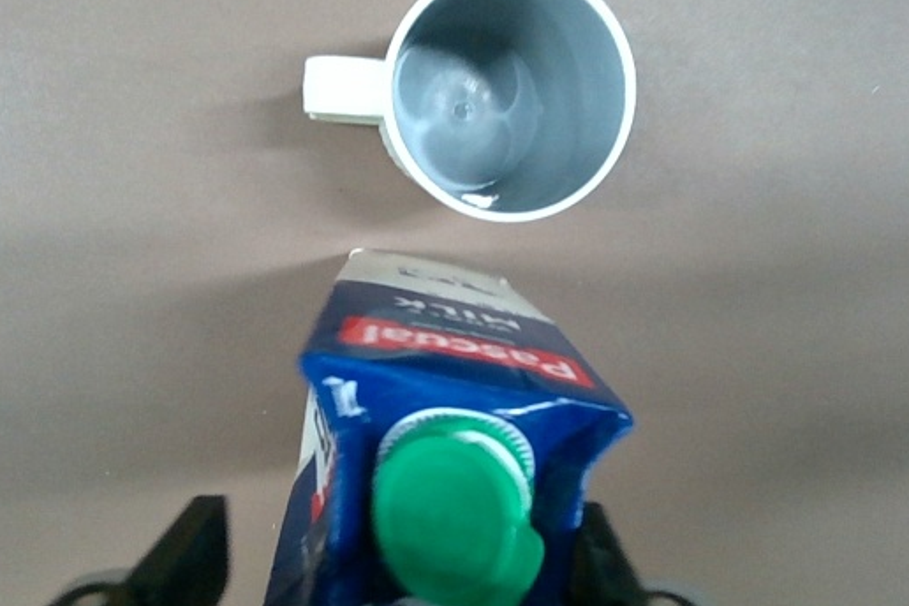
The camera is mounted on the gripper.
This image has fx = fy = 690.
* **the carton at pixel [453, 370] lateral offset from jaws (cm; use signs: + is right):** +1.3
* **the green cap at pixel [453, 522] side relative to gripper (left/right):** right
